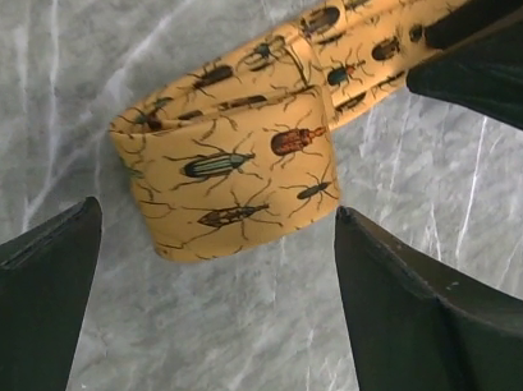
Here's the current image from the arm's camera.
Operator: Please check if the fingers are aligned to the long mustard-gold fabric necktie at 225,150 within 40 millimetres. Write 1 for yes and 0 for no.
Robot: 1
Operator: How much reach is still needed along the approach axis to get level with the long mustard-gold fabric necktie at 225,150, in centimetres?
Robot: Roughly 4.0 centimetres
